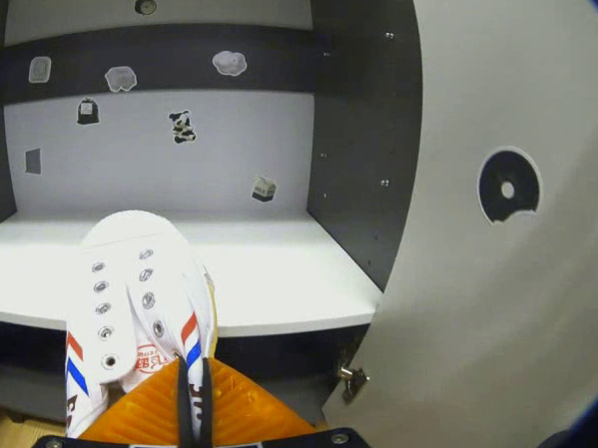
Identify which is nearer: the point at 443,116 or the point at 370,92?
the point at 443,116

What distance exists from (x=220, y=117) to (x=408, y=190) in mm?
316

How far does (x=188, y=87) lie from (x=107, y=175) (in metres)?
0.21

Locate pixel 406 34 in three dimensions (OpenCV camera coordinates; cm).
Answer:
(11.7, -18.3, 22.8)

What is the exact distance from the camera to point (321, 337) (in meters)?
0.44

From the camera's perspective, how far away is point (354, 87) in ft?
1.16

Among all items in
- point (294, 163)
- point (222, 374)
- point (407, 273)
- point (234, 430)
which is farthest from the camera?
point (294, 163)

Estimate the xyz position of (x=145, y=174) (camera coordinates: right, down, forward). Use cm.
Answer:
(-23.8, -9.0, 44.9)

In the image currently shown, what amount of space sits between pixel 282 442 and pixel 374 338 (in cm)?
23.3

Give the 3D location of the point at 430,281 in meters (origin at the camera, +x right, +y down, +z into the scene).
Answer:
(0.104, 0.049, 0.225)

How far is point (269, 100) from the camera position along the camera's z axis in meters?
0.46

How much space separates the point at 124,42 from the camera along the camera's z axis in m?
0.35

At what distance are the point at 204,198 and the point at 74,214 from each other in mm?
223

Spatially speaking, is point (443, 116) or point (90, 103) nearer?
point (443, 116)

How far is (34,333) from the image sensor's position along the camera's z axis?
0.36 meters

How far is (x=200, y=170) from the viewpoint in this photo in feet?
1.56

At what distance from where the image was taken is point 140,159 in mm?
437

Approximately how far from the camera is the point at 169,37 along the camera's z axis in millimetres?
369

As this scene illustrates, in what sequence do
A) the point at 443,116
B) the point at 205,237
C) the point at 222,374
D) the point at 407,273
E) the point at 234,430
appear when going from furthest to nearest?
the point at 205,237
the point at 407,273
the point at 443,116
the point at 222,374
the point at 234,430

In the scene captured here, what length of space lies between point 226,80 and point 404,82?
0.29 metres

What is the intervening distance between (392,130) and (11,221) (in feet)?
1.84

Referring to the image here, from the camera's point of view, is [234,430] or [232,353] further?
[232,353]

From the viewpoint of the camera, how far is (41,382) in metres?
0.28
